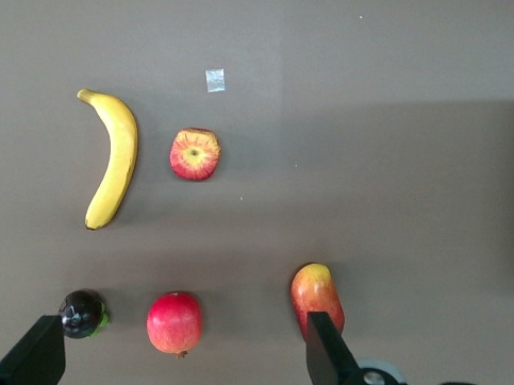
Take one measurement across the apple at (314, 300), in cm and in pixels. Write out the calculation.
Real size ~ 6.0 cm
Edges: (294, 307), (337, 294)
Size in pixels = sqrt((337 - 294)**2 + (307 - 294)**2) = 45 px
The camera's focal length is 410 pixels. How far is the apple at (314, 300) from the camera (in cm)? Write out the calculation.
Distance = focal length * real size / size in pixels = 410 * 6.0 / 45 = 54.7 cm
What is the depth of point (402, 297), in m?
0.601
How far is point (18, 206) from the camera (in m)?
0.587
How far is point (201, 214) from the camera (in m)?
0.589
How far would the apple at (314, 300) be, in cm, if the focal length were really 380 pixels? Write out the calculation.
Distance = focal length * real size / size in pixels = 380 * 6.0 / 45 = 50.7 cm
